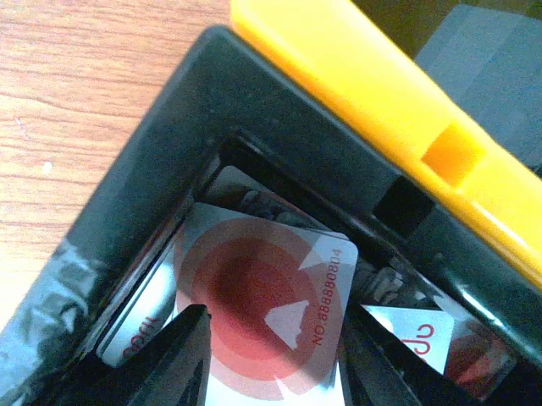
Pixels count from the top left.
Seen from the camera, the spot at (483, 359) lies at a depth of 126mm.
Measured from the camera, the closer of the spot at (19, 208) and the spot at (189, 312) is the spot at (189, 312).
The depth at the spot at (149, 157) is 47mm.
